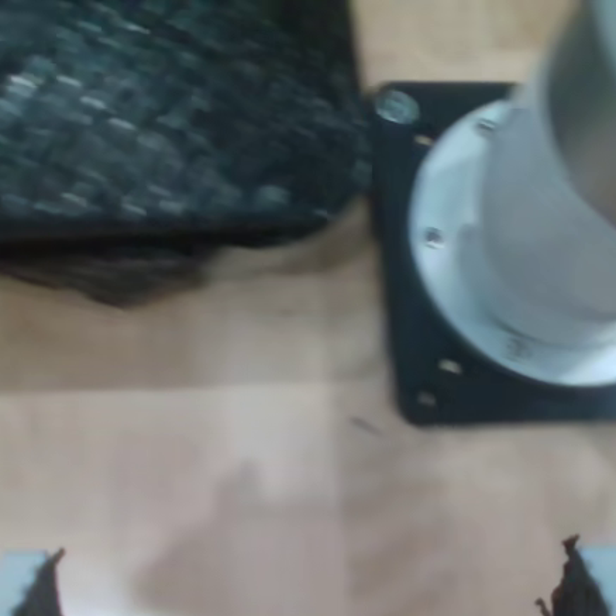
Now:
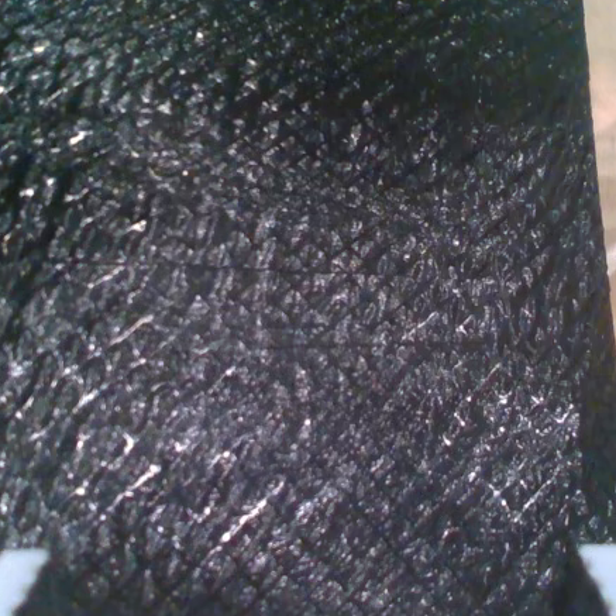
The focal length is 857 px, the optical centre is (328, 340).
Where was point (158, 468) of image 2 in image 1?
out of view
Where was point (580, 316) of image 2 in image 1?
out of view
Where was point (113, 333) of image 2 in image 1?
out of view
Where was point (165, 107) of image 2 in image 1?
out of view
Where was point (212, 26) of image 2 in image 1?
out of view
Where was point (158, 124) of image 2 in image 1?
out of view
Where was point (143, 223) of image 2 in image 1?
out of view
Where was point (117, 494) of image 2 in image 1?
out of view
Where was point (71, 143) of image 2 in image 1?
out of view
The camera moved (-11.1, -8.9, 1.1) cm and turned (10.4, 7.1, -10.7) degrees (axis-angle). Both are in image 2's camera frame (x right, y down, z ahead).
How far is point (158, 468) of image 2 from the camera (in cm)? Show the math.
In image 1: out of view, so can't triangulate
Depth by eye ≈ 22.6 cm
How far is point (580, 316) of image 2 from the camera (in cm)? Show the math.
In image 1: out of view, so can't triangulate
Depth by eye ≈ 29.6 cm
